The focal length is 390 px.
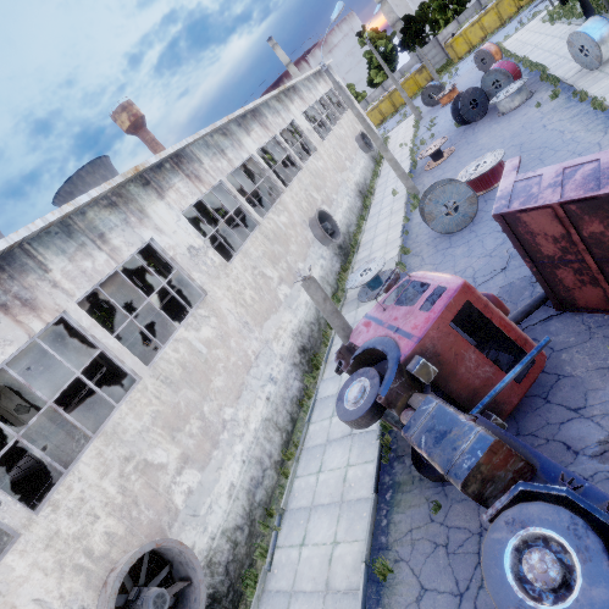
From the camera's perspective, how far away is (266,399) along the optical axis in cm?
1338

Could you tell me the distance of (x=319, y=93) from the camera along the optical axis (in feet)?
110

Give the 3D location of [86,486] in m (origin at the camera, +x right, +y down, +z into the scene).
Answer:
(-4.78, 3.95, 8.13)

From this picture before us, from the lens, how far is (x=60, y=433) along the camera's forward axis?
34.9 feet

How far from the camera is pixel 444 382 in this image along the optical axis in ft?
26.2

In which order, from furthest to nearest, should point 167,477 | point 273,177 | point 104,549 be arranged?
point 273,177 > point 167,477 > point 104,549

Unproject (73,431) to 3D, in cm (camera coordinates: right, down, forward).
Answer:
(-1036, 566, 1663)

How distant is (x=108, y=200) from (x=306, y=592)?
39.0ft

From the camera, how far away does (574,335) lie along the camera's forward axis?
936 cm

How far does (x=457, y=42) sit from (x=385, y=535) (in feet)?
186

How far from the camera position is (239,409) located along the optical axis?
40.3 feet

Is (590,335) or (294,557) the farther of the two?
(294,557)

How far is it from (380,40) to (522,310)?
199 feet

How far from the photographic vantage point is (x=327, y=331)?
57.3 ft

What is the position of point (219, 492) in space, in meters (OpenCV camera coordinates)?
(-2.38, 5.12, 10.53)

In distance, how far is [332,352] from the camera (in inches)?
636

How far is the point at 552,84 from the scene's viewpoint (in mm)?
22057

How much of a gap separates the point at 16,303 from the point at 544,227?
1172 centimetres

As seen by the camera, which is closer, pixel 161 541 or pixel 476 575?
pixel 476 575

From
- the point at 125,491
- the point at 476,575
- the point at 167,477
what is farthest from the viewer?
the point at 167,477

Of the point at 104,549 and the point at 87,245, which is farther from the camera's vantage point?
the point at 87,245

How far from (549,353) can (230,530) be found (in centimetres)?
902

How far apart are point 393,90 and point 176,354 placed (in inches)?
2114
